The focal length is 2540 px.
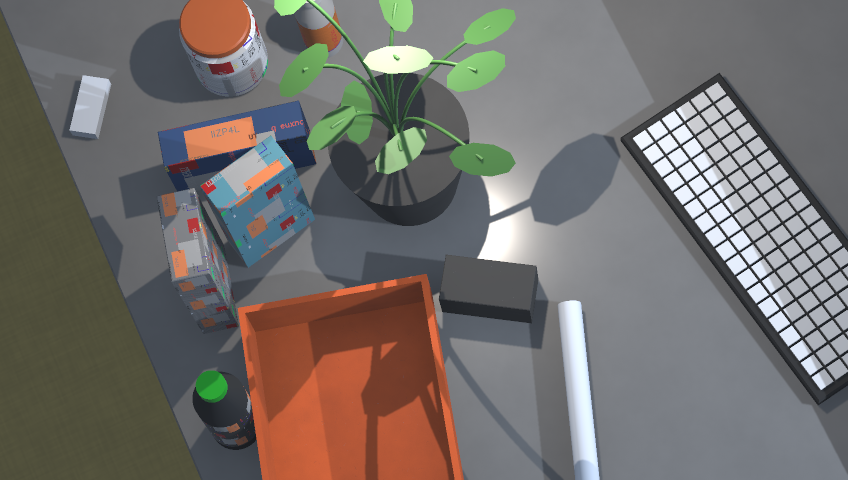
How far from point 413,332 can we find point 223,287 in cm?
21.0

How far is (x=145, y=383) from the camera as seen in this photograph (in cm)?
362.1

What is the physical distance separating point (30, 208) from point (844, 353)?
4.886ft

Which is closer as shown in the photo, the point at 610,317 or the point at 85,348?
the point at 610,317

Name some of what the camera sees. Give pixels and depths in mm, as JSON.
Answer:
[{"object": "keyboard", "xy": [754, 226], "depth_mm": 2686}, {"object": "jar", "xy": [223, 45], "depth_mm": 2688}]

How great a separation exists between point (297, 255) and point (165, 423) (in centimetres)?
92.5

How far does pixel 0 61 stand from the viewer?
12.451 ft

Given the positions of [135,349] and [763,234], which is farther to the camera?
[135,349]

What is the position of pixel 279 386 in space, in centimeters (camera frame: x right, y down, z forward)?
(-15.3, 15.5, 269.1)

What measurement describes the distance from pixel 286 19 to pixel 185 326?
0.367 meters

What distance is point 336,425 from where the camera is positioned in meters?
2.673

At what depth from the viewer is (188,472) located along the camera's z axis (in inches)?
140.76

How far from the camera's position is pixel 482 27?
2499 mm

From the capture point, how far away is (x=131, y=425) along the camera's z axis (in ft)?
11.823

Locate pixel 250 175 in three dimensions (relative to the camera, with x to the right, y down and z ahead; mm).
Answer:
(-176, -65, 2576)

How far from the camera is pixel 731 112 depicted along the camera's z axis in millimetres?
2731

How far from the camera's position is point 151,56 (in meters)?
2.824
